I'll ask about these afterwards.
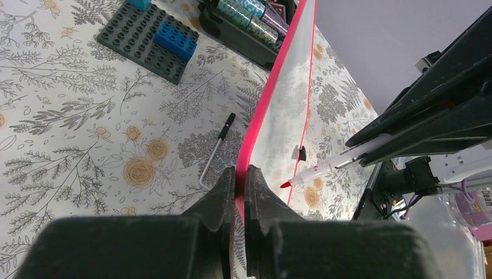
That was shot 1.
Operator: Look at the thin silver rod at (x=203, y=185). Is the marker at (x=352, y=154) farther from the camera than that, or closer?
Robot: closer
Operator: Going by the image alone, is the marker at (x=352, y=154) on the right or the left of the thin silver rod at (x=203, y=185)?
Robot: right
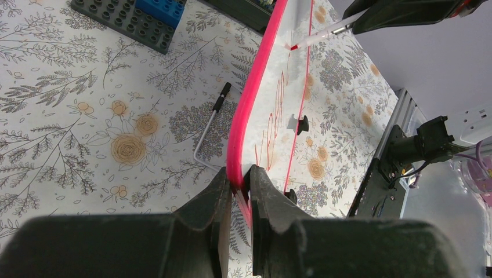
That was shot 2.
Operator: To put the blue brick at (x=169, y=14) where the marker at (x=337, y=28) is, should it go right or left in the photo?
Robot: right
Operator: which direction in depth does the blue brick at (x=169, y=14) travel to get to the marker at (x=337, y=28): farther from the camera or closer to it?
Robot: closer
